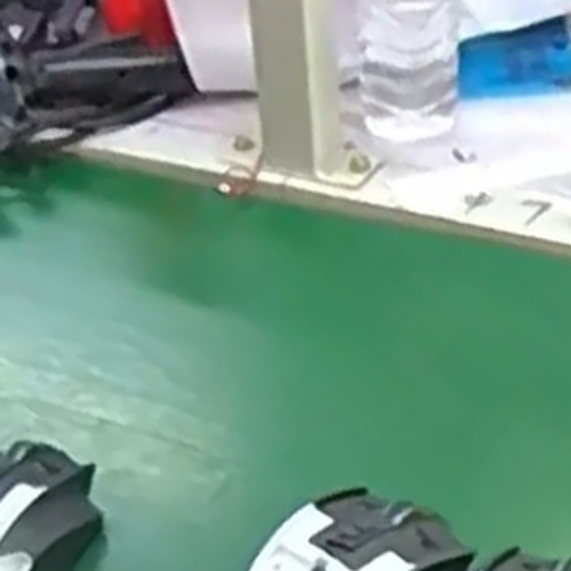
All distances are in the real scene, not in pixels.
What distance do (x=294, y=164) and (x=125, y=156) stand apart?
0.382 feet

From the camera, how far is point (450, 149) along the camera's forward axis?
2.786 ft

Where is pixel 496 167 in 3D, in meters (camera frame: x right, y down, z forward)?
(0.129, -0.071, 0.827)

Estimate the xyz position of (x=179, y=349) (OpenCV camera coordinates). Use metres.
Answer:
(-0.064, 0.039, 0.810)

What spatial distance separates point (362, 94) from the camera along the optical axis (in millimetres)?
867

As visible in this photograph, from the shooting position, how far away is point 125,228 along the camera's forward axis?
2.786 feet

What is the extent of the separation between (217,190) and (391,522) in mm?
345

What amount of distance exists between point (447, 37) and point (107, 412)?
0.332 m

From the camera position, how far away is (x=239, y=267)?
82.3 centimetres

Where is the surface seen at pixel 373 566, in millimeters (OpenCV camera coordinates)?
(34, 107, 512)

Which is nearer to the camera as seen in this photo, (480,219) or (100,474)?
(100,474)

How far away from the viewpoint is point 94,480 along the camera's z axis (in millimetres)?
612

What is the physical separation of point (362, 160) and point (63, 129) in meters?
0.206

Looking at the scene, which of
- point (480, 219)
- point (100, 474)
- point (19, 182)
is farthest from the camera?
point (19, 182)

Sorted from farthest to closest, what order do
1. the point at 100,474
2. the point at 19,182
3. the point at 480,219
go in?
the point at 19,182 → the point at 480,219 → the point at 100,474

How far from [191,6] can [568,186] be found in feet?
0.894

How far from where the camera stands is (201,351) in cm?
80.7

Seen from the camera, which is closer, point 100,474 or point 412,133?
point 100,474

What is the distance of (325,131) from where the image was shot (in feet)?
2.742

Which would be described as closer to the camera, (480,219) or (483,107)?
(480,219)

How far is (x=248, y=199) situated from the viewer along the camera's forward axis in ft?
2.733

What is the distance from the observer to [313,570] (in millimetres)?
516

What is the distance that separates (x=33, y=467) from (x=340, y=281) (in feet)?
0.871
